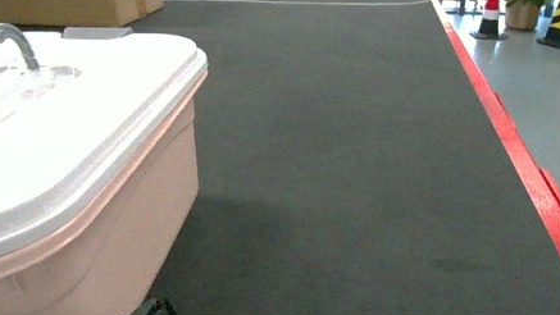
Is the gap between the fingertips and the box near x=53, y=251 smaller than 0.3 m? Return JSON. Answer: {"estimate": true}
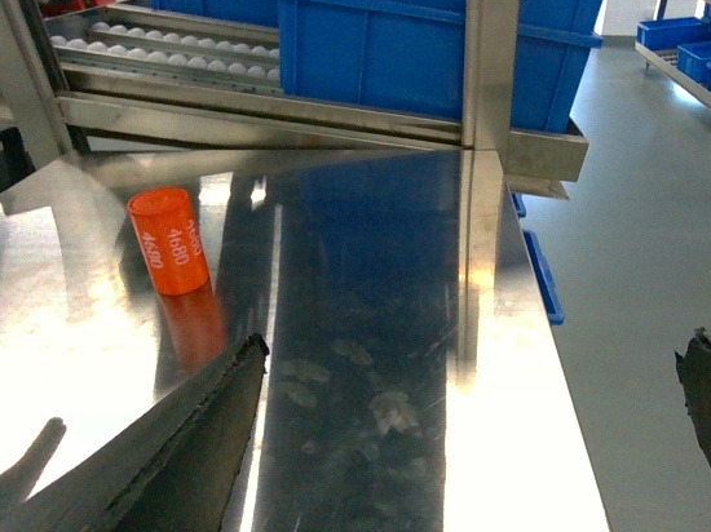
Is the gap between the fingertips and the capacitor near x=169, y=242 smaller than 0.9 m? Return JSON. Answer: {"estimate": true}
